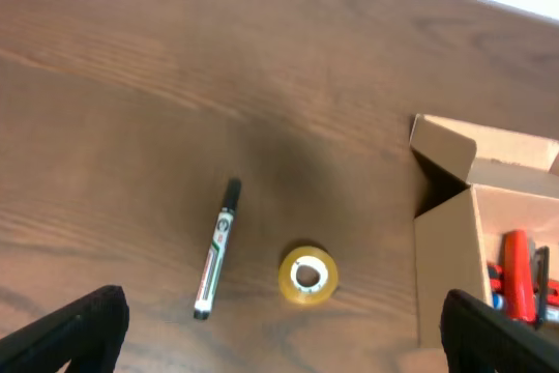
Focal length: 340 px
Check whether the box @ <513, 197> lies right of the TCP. Yes
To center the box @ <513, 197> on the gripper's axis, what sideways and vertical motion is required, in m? 0.216 m to the right, 0.072 m down
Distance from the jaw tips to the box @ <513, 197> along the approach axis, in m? 0.203 m
